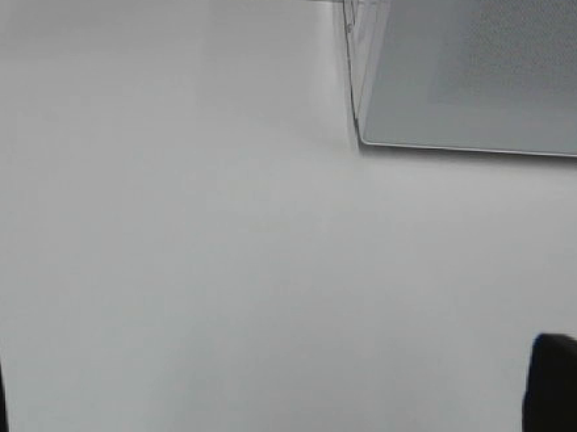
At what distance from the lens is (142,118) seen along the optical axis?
0.54 metres

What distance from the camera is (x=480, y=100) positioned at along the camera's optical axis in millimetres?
483

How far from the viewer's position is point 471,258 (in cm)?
46.1

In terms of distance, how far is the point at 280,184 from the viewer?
0.50 metres

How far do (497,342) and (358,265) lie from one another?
10.1cm

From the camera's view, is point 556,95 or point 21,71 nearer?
point 556,95

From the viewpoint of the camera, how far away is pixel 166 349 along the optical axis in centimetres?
39.1

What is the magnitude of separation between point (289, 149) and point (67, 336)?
23.1cm

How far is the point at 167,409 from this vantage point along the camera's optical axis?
366 millimetres

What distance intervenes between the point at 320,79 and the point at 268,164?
0.416ft

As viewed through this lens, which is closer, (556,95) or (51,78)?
(556,95)

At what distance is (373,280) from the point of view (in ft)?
1.45

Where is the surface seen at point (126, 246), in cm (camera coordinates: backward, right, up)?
(-44.4, -11.2, -2.1)

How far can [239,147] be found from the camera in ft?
1.72

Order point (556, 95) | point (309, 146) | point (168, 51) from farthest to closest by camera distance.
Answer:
point (168, 51) > point (309, 146) > point (556, 95)

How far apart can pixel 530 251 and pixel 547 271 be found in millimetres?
19

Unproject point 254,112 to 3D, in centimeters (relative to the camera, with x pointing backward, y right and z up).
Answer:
(-55.6, -2.9, 8.9)

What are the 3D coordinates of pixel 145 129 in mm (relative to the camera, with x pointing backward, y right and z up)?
(-531, -118, 72)

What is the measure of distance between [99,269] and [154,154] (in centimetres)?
12.0

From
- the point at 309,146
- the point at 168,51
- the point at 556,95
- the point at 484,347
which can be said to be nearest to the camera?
the point at 484,347

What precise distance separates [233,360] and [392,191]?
0.626ft

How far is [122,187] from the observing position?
483mm

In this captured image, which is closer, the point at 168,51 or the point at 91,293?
the point at 91,293
